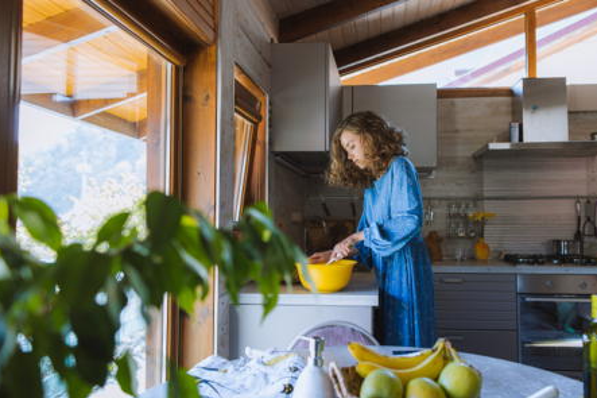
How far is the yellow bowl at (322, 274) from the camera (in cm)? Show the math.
Opposite edges: (296, 268), (356, 263)
True size ~ 25.6 cm
Size in pixels = sqrt((356 - 296)**2 + (268 - 263)**2) = 60 px
Focal length ~ 390 px
Depth = focal length * true size / size in pixels = 390 * 25.6 / 60 = 166.4 cm
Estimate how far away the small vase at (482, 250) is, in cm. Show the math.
Opposite edges: (482, 237), (482, 260)
True size ~ 18.6 cm
Size in pixels = 260 - 237 = 23 px
Depth = focal length * true size / size in pixels = 390 * 18.6 / 23 = 315.4 cm
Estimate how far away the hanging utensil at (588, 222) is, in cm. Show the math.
Opposite edges: (588, 199), (588, 236)
True size ~ 30.7 cm
Size in pixels = 236 - 199 = 37 px
Depth = focal length * true size / size in pixels = 390 * 30.7 / 37 = 323.6 cm
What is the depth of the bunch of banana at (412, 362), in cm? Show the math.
Opposite edges: (355, 365), (462, 361)
True size ~ 21.4 cm
Size in pixels = sqrt((462 - 355)**2 + (365 - 361)**2) = 107 px
Depth = focal length * true size / size in pixels = 390 * 21.4 / 107 = 78.0 cm
